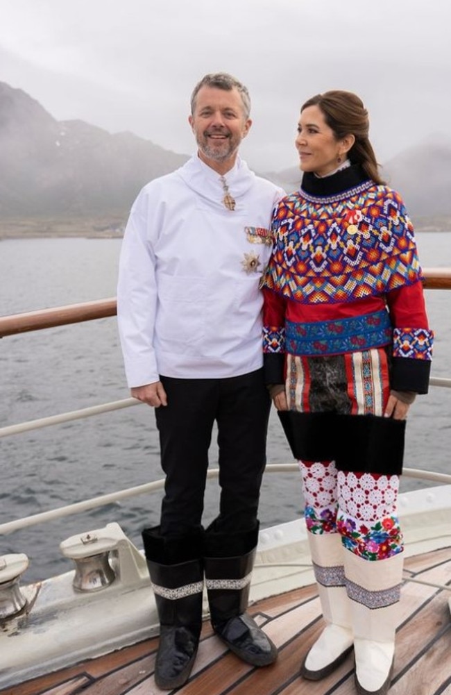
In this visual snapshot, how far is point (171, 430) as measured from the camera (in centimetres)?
171

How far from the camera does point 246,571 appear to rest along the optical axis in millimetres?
1832

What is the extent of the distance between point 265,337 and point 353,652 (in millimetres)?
845

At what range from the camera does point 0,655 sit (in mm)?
1776

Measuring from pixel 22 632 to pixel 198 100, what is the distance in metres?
1.48

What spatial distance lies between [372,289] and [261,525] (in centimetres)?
891

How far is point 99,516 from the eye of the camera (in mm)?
10664

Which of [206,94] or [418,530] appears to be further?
[418,530]

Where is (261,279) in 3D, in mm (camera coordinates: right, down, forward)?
(89, -167, 1662)

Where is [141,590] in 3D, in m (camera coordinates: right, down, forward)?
(-0.25, 0.73, 2.03)

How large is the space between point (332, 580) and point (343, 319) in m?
0.69

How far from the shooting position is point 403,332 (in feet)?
4.92

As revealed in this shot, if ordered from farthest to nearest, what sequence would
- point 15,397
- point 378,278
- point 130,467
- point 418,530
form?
point 15,397 → point 130,467 → point 418,530 → point 378,278

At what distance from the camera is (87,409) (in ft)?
6.49

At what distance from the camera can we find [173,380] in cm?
168

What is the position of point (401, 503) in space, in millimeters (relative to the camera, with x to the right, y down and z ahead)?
(627, 554, 2412)

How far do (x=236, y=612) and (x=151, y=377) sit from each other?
710 millimetres

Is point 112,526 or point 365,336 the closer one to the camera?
point 365,336

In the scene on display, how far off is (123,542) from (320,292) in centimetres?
99

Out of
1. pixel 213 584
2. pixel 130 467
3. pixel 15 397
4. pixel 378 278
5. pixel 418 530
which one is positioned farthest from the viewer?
pixel 15 397

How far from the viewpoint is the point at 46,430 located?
1465cm

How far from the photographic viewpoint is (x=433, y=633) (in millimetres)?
1809
